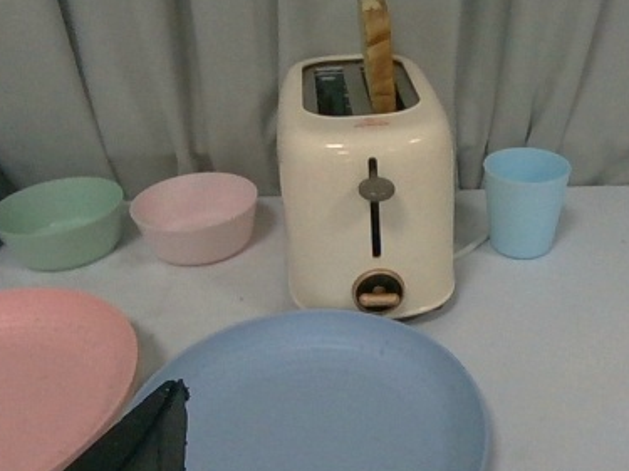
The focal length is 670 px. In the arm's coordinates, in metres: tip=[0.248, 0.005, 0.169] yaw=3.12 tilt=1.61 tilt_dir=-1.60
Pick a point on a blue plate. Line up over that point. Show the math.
Blue plate: at (337, 431)
Going straight down, the gripper lands: below the picture
Gap right in the picture ~ -0.041 m
Gap up in the picture ~ 0.248 m
Picture right, in the arm's axes = (cos(yaw), sin(yaw)) = (cos(3.12), sin(3.12)) = (-1.000, 0.022)
Picture up, in the arm's axes = (-sin(yaw), cos(yaw)) = (-0.022, -1.000)
Move = gap right * picture right + gap up * picture up = -0.041 * (-1.000, 0.022) + 0.248 * (-0.022, -1.000) = (0.036, -0.249) m
New position = tip + move = (0.248, 0.005) + (0.036, -0.249) = (0.284, -0.244) m
Distance to move = sqrt(0.036**2 + (-0.249)**2) = 0.252 m
Already lined up (within 0.02 m)? 0.252 >= 0.02, so no
